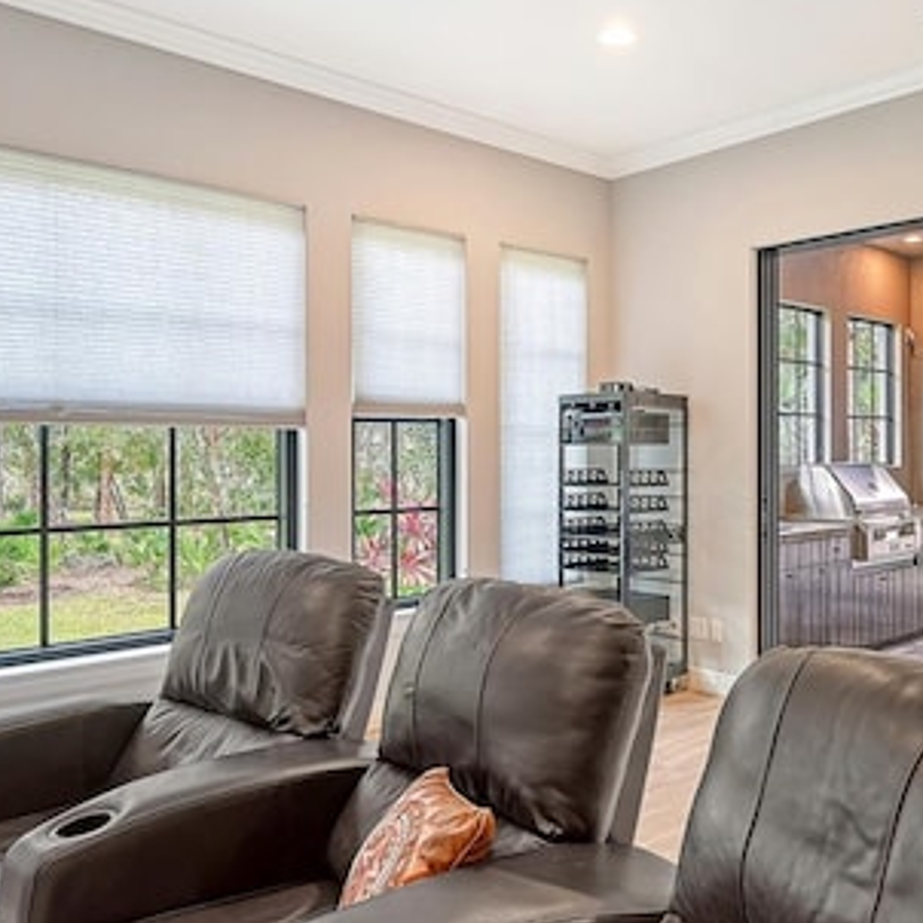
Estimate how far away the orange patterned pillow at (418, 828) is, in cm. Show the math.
Edges: (343, 881), (497, 823)
Real size ≈ 29.0 cm
Size in the image = √((497 - 343)² + (881 - 823)²) = 165 px
Focal length ≈ 970 px
Distance from the camera = focal length · real size / size in the image = 970 · 29.0 / 165 = 170.5 cm
